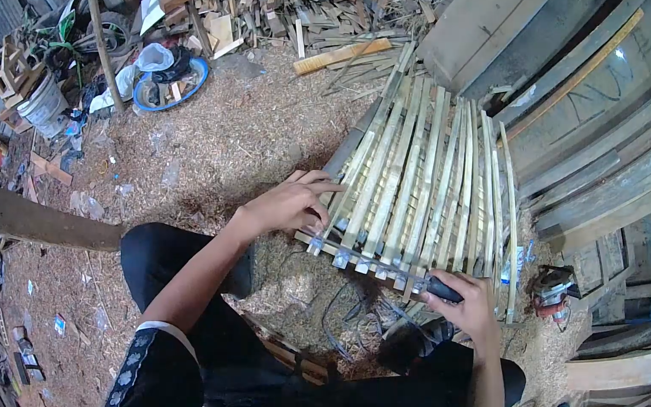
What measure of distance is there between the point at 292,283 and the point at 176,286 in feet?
1.721

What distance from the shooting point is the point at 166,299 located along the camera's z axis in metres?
0.296

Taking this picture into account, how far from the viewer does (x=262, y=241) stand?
2.714 ft

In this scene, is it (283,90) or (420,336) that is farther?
(283,90)

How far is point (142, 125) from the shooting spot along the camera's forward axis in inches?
38.08

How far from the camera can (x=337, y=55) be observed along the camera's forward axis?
40.41 inches

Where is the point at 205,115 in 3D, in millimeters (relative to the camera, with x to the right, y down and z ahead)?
(-511, -376, 993)

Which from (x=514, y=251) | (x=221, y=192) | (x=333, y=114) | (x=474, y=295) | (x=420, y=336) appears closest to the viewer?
(x=474, y=295)

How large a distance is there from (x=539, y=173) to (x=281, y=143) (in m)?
1.053

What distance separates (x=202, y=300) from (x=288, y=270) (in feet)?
1.611

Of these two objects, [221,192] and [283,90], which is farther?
[283,90]

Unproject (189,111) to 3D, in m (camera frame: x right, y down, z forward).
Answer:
(-0.596, -0.401, 0.992)

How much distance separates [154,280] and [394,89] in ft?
2.139

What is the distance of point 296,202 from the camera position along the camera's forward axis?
1.347 ft

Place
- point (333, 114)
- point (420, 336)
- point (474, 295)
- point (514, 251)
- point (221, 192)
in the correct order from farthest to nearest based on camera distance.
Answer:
1. point (333, 114)
2. point (221, 192)
3. point (420, 336)
4. point (514, 251)
5. point (474, 295)

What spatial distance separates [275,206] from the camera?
0.399 m

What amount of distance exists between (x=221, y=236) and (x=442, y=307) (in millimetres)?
346

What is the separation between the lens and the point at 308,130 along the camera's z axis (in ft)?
3.126

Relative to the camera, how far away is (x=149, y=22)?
82.5 centimetres

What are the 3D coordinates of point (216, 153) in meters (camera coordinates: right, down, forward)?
(-0.409, -0.184, 0.915)

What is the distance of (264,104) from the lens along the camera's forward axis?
0.998m

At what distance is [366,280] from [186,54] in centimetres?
123.7
